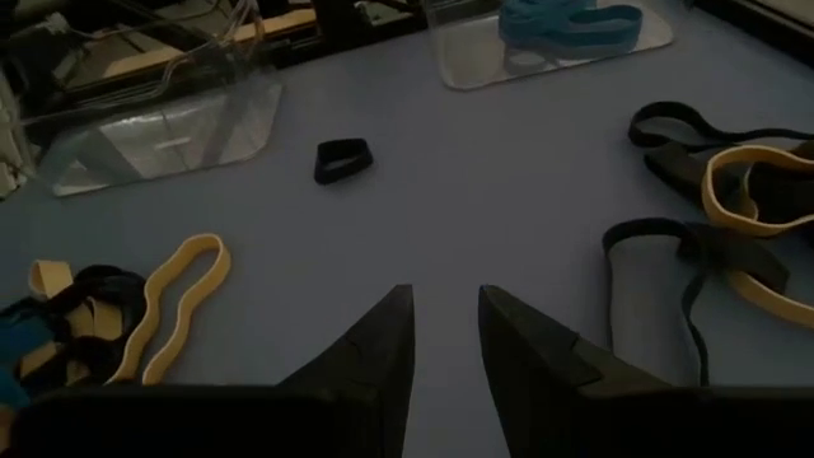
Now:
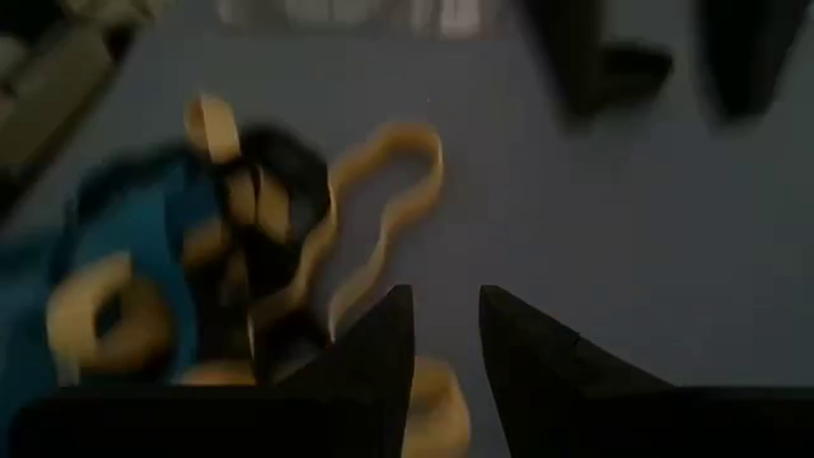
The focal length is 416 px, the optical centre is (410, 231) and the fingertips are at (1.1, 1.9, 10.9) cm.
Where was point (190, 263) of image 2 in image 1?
[25, 376]
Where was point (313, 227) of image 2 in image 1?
[136, 325]
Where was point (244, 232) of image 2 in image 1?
[78, 344]
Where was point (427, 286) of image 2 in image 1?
[225, 346]
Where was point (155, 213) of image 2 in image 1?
out of view
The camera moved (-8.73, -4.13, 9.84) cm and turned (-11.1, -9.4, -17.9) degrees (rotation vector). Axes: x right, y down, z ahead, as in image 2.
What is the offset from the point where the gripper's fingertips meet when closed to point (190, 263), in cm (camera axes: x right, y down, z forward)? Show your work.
In image 1: (25, 376)
Lens distortion: small
Corrected for the turn = (25, 376) rotated by (11.1, 9.4, 17.9) degrees = (131, 183)
Parallax in y = 183 - 263 = -80 px
Pixels from centre = 183 - 231 = -48 px
Depth = (focal length * move down - pixels from centre * move ahead) / parallax = (416 * (-4.13) - (-48) * 9.84) / (-80) = (-1718.08 - (-472.32)) / (-80) = -1245.76 / (-80) = 15.6 cm
Right of the camera = (x - centre x) * depth / focal length = (190 - 410) * 15.6 / 416 = -8.2 cm
Down from the camera = (y - centre y) * depth / focal length = (263 - 231) * 15.6 / 416 = 1.2 cm
Offset = (right, down, depth) - fingertips = (-8.2, 1.2, 15.6) - (1.1, 1.9, 10.9) = (-9.3, -0.7, 4.7) cm
Between the fingers? no
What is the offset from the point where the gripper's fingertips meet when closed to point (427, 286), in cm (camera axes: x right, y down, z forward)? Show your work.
In image 1: (225, 346)
Lens distortion: small
Corrected for the turn = (225, 346) rotated by (11.1, 9.4, 17.9) degrees = (292, 213)
Parallax in x = 292 - 427 = -135 px
Pixels from centre = 292 - 410 = -118 px
Depth = (focal length * move right - pixels from centre * move ahead) / parallax = (416 * (-8.73) - (-118) * 9.84) / (-135) = (-3631.68 - (-1161.12)) / (-135) = -2470.56 / (-135) = 18.3 cm
Right of the camera = (x - centre x) * depth / focal length = (427 - 410) * 18.3 / 416 = 0.7 cm
Down from the camera = (y - centre y) * depth / focal length = (286 - 231) * 18.3 / 416 = 2.4 cm
Offset = (right, down, depth) - fingertips = (0.7, 2.4, 18.3) - (1.1, 1.9, 10.9) = (-0.4, 0.5, 7.4) cm
Between the fingers? no
